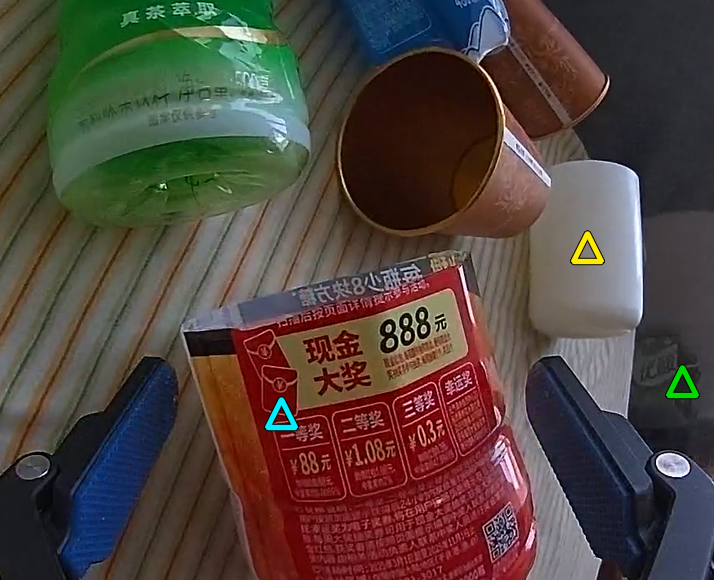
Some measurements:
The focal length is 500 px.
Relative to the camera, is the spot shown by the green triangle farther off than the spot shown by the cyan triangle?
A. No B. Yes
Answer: B
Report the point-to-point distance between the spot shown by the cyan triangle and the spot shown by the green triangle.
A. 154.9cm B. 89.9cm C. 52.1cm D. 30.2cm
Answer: B
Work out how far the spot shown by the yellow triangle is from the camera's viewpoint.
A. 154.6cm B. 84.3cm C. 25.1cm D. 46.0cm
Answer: C
